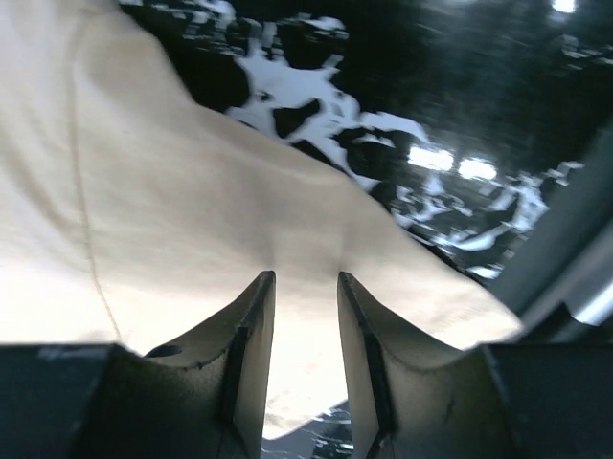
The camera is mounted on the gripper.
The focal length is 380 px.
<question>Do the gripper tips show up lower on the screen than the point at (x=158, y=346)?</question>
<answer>no</answer>
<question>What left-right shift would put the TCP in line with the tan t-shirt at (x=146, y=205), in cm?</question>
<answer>left 6.2 cm</answer>
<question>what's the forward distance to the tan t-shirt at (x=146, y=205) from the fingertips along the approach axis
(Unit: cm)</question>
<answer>roughly 2.1 cm</answer>
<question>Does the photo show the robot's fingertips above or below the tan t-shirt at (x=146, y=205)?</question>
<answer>below</answer>
